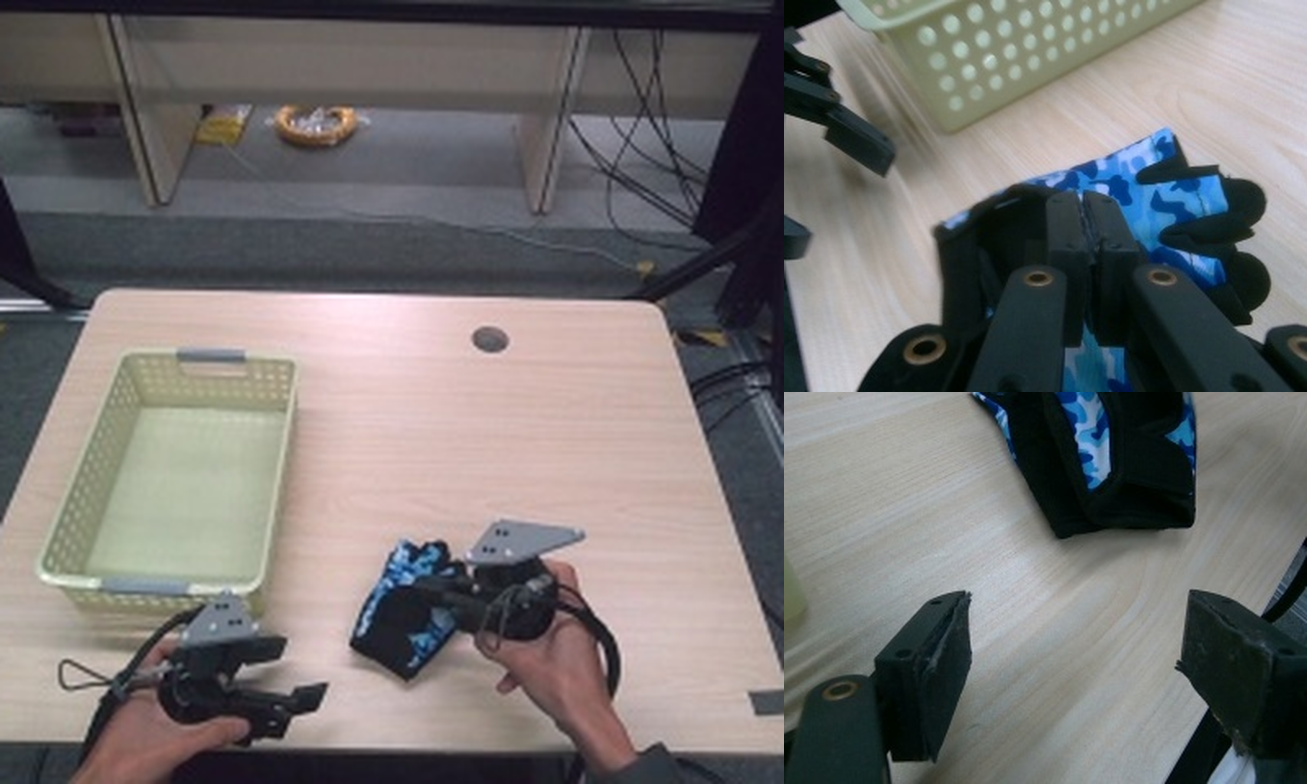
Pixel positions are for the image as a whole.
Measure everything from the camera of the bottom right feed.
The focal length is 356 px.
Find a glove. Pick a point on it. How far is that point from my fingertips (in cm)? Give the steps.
Where the fingertips would meet: at (1080, 611), depth ≈ 11.4 cm
Glove: at (1113, 457), depth ≈ 14.0 cm
Ahead = object depth - fingertip depth = 14.0 - 11.4 = 2.6 cm
Right of the fingertips ≈ 1.5 cm
Down from the fingertips ≈ -5.9 cm
Total distance = √(ahead² + right² + down²) = √(2.6² + 1.5² + (-5.9)²) = 6.6 cm
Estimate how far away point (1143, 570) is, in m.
0.166
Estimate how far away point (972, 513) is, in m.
0.153
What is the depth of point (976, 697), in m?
0.116
